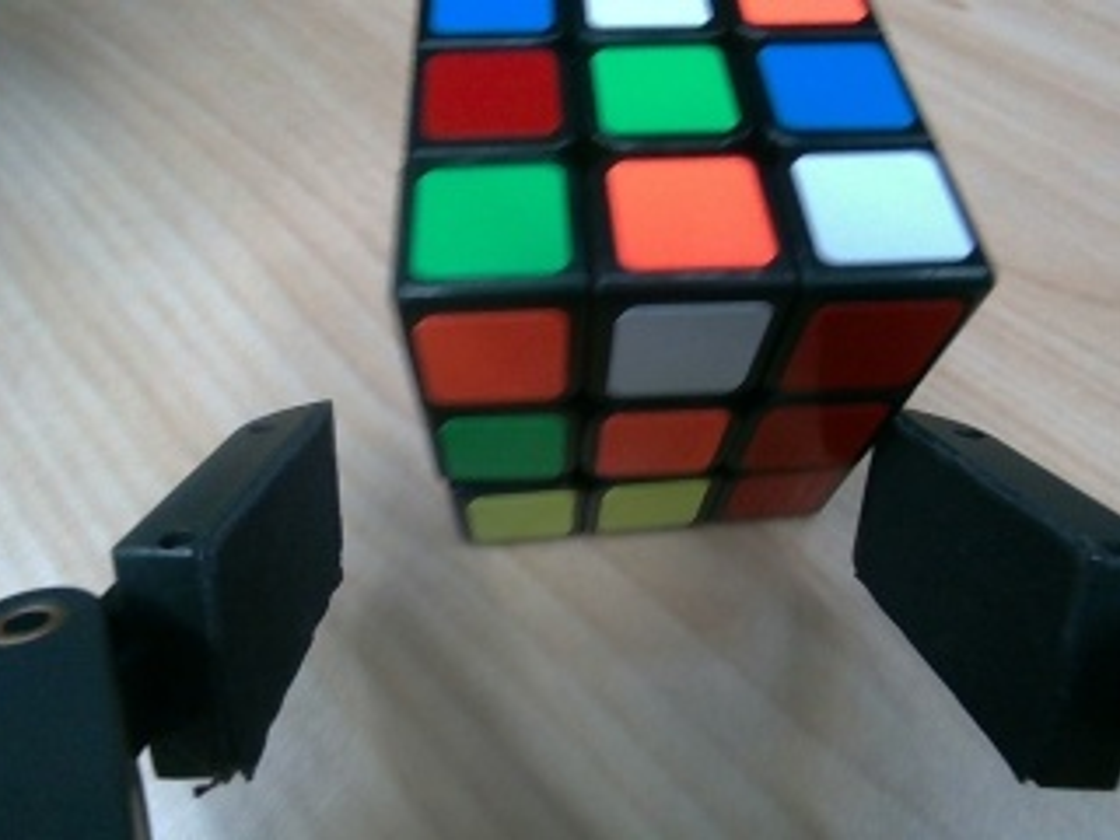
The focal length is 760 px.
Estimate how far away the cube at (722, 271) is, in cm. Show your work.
Actual size: about 5.2 cm
Edge pixels: (393, 271), (988, 271)
Size in the image = 988 - 393 = 595 px
Depth = focal length * actual size / size in the image = 760 * 5.2 / 595 = 6.6 cm
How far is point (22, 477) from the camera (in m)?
0.123
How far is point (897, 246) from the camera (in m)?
0.069
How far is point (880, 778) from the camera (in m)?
0.098
